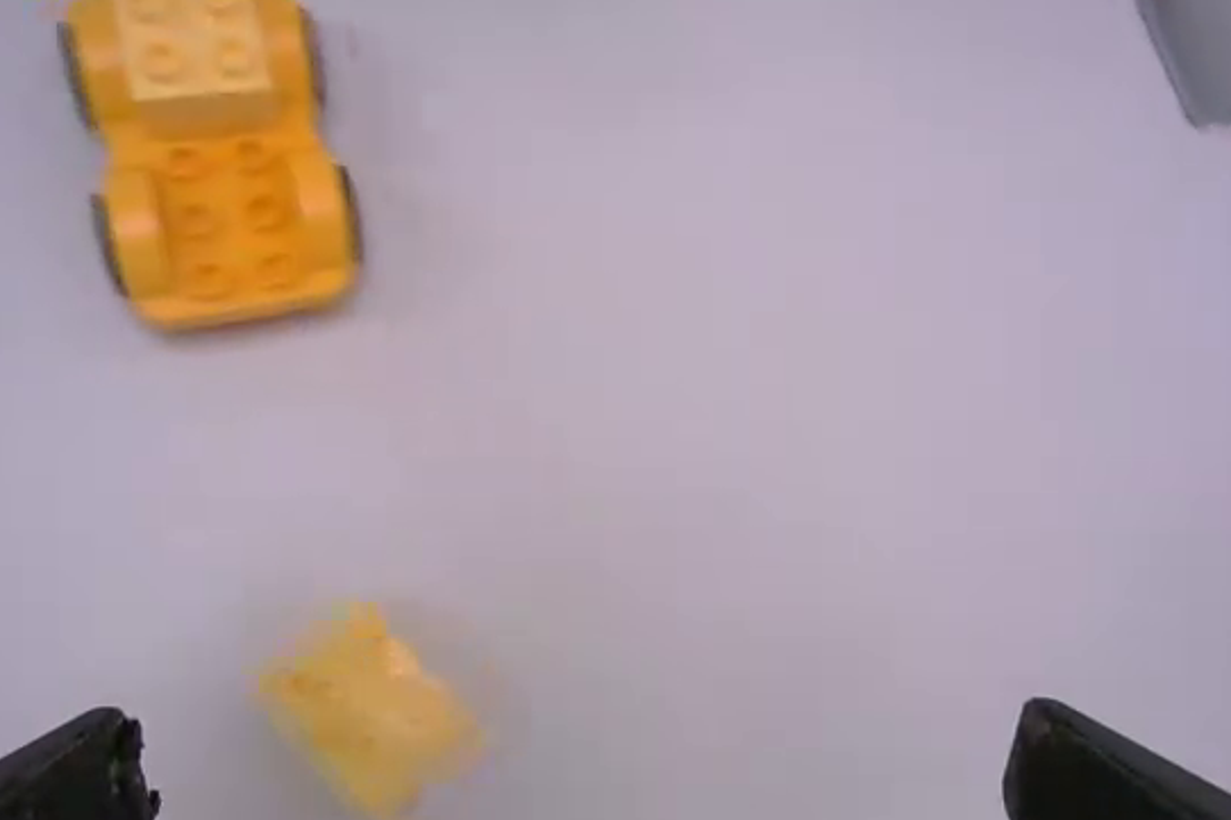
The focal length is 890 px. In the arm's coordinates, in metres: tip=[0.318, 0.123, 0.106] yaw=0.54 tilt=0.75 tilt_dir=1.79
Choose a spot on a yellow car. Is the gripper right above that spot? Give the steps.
Yellow car: pixel (228, 205)
Where the gripper would land: (434, 706)
Offset right in the image ≈ -0.056 m
Offset up in the image ≈ 0.121 m
Image right, in the arm's axes = (cos(yaw), sin(yaw)) = (cos(0.54), sin(0.54)) = (0.858, 0.514)
Image up, in the arm's axes = (-sin(yaw), cos(yaw)) = (-0.514, 0.858)
Move = offset right × image right + offset up × image up = -0.056 × (0.858, 0.514) + 0.121 × (-0.514, 0.858) = (-0.110, 0.075) m
Target = tip + move = (0.318, 0.123) + (-0.110, 0.075) = (0.208, 0.198) m
Distance to move = √((-0.110)² + 0.075²) = 0.133 m
Lined up (within 0.02 m)? 0.133 ≥ 0.02, so no
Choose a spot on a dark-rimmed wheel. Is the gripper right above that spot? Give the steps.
Dark-rimmed wheel: pixel (64, 32)
Where the gripper would land: (434, 706)
Offset right in the image ≈ -0.096 m
Offset up in the image ≈ 0.159 m
Image right, in the arm's axes = (cos(yaw), sin(yaw)) = (cos(0.54), sin(0.54)) = (0.858, 0.514)
Image up, in the arm's axes = (-sin(yaw), cos(yaw)) = (-0.514, 0.858)
Move = offset right × image right + offset up × image up = -0.096 × (0.858, 0.514) + 0.159 × (-0.514, 0.858) = (-0.164, 0.087) m
Target = tip + move = (0.318, 0.123) + (-0.164, 0.087) = (0.154, 0.210) m
Distance to move = √((-0.164)² + 0.087²) = 0.186 m
Lined up (within 0.02 m)? 0.186 ≥ 0.02, so no
